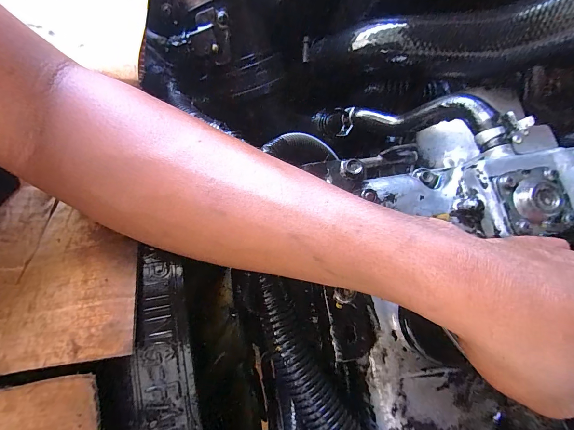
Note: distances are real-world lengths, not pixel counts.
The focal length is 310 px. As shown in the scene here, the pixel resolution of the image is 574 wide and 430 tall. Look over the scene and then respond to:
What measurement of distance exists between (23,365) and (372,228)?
0.718ft

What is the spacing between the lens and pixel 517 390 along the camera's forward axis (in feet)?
0.46

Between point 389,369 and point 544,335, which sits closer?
point 544,335

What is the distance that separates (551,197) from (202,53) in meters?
0.31

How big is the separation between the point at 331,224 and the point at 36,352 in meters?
0.20

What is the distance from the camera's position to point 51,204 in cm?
23.3

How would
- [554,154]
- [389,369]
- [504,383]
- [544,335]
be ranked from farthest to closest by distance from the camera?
[554,154] → [389,369] → [504,383] → [544,335]

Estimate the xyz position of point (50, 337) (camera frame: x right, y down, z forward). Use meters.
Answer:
(-0.146, 0.076, 0.190)

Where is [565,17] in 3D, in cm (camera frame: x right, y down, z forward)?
(24.7, -17.6, 27.1)

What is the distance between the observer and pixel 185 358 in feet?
0.66

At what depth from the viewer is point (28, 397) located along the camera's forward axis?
0.17 m

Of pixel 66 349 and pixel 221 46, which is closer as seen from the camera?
pixel 66 349

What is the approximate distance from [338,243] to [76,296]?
0.575 feet

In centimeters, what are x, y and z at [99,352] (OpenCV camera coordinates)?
(-11.2, 8.3, 18.3)

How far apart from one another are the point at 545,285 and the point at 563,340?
2.2 cm

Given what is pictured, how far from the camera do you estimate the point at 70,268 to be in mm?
209

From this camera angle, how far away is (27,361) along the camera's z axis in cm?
18.5

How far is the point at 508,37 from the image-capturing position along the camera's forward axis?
0.29 metres

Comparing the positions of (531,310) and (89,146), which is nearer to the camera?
(531,310)

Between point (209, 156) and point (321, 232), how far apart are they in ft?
0.24

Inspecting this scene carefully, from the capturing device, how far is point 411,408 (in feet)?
0.66

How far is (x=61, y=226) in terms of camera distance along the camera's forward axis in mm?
227

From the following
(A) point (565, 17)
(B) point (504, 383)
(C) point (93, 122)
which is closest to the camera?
(B) point (504, 383)
